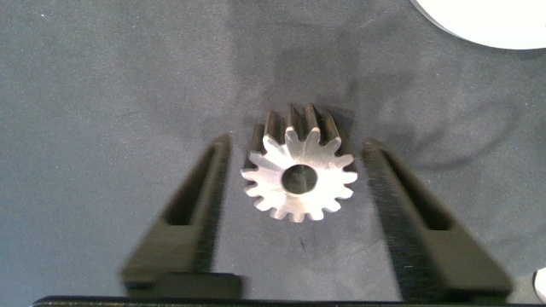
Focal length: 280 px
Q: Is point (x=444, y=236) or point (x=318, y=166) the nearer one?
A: Point (x=444, y=236).
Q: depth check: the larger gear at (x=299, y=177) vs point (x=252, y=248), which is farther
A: Point (x=252, y=248).
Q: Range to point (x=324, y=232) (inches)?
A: 7.1 in.
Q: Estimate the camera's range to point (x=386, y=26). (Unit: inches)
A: 4.7 in.
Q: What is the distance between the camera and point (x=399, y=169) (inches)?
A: 4.0 in.
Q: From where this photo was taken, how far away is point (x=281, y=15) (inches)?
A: 4.7 in.
